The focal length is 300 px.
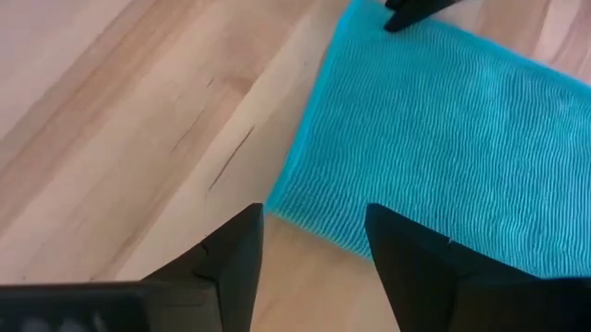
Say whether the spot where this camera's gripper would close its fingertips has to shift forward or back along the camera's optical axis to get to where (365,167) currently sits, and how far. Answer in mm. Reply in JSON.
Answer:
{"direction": "forward", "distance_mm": 35}

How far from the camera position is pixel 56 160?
12.3cm

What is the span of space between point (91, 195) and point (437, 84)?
176 mm

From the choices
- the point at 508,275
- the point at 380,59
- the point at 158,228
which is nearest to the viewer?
the point at 508,275

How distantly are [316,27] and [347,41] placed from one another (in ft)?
0.063

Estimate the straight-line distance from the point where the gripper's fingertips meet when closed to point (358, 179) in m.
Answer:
0.040

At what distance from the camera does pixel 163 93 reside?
0.139m

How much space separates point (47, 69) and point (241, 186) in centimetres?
10.1

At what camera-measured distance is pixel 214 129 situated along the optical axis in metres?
0.139

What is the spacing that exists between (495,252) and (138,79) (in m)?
0.186

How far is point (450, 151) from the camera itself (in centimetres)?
15.3

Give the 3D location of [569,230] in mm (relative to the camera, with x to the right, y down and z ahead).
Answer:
(139, 33, 150)

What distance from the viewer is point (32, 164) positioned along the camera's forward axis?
0.121 m

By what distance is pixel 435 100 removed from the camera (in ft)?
0.528

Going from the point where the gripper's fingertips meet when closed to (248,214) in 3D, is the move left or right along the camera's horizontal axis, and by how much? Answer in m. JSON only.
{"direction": "left", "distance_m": 0.024}

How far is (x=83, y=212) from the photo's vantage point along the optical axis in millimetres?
119

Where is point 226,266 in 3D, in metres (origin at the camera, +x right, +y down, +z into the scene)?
(-0.014, 0.021, 0.061)

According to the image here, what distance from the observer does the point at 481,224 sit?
0.473 feet

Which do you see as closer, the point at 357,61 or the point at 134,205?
the point at 134,205

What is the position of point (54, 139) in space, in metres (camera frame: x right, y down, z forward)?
(-0.101, -0.010, 0.125)

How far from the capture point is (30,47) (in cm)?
13.4

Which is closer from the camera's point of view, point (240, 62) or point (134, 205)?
point (134, 205)

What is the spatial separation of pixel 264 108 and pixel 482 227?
12.0 cm

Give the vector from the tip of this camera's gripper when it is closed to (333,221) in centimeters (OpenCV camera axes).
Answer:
(0.7, 0.7, 2.5)

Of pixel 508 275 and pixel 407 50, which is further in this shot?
pixel 407 50

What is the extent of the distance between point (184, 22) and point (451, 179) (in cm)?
15.6

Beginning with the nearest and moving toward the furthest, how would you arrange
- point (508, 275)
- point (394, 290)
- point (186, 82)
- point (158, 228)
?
point (508, 275), point (394, 290), point (158, 228), point (186, 82)
